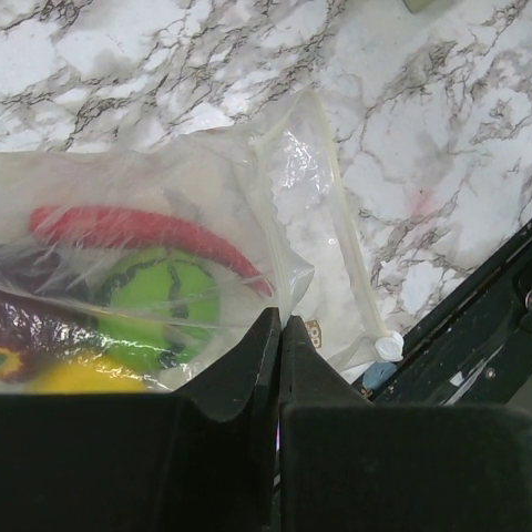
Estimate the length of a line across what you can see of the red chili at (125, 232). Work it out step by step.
Real span ≈ 14.8 cm
Opposite edges: (30, 215), (240, 253)
Span in the image = √((240 − 30)² + (253 − 215)²) = 213 px
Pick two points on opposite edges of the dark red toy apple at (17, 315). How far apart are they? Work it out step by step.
Real span ≈ 8.6 cm
Opposite edges: (17, 247), (17, 381)
Span in the image = 381 − 247 = 134 px
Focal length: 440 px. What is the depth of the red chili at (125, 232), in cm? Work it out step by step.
Depth = focal length × real span / span in the image = 440 × 14.8 / 213 = 30.6 cm
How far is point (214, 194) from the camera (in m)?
0.343
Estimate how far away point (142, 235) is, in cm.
31.1
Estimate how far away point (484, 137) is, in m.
0.453
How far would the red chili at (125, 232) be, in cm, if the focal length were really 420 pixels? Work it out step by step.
Depth = focal length × real span / span in the image = 420 × 14.8 / 213 = 29.2 cm
